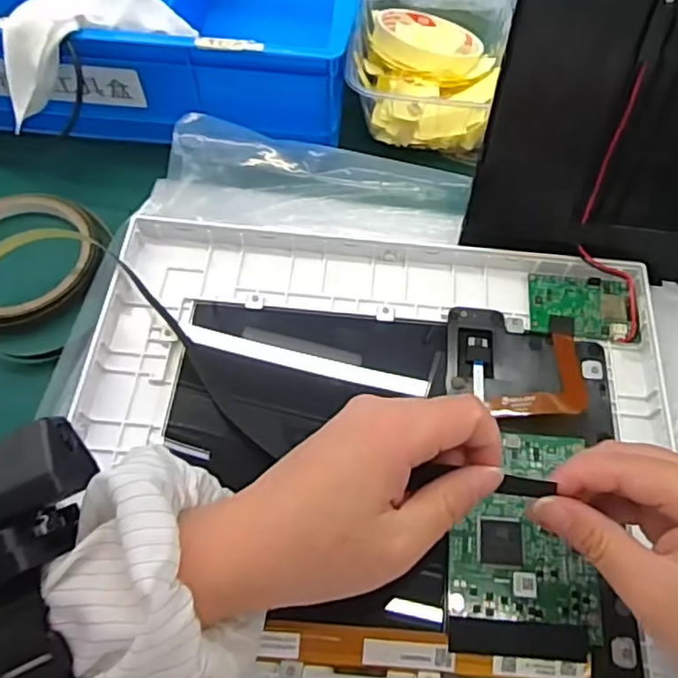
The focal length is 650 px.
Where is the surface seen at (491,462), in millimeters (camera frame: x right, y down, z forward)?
(60, 48, 248)

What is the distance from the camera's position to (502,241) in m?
0.362

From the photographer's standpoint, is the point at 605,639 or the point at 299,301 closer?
the point at 605,639

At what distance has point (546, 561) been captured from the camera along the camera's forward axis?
303 millimetres

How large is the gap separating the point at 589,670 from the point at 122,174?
1.358 feet

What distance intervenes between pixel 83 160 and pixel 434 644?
0.378 metres

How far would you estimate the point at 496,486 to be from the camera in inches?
9.72

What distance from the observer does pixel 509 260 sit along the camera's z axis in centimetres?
37.9

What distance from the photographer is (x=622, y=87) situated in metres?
0.297

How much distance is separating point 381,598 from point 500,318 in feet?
0.589

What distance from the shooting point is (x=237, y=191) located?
1.394ft

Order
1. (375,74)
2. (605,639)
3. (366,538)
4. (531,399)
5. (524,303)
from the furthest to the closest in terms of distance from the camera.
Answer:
(375,74) > (524,303) > (531,399) > (605,639) > (366,538)

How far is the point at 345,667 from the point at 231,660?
0.073 meters

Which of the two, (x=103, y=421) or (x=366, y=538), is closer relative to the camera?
(x=366, y=538)

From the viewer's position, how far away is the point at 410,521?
22.8cm

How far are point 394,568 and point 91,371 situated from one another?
0.199 m

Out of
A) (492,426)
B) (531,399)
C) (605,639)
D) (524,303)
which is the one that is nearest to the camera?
(492,426)

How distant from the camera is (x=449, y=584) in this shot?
0.982 ft

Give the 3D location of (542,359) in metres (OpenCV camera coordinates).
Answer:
(0.115, 0.011, 0.355)

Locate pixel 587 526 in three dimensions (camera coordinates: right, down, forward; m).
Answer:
(0.093, 0.069, 0.238)

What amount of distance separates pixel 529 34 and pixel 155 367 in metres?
0.251

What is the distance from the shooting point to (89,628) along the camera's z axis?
221mm

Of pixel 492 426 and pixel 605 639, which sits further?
pixel 605 639
